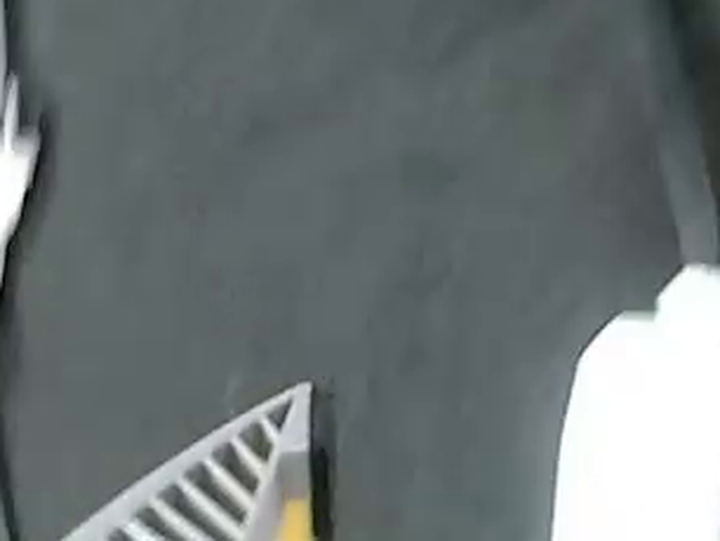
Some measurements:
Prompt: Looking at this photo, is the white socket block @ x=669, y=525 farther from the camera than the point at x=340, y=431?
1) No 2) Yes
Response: 1

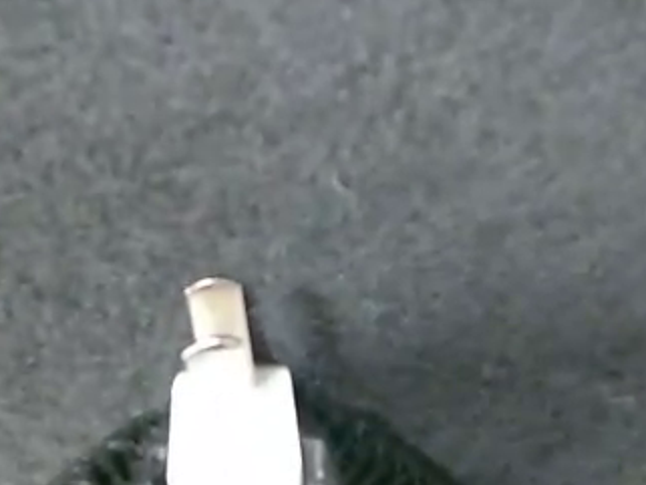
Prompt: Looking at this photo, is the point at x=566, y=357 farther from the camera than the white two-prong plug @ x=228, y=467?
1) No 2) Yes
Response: 2

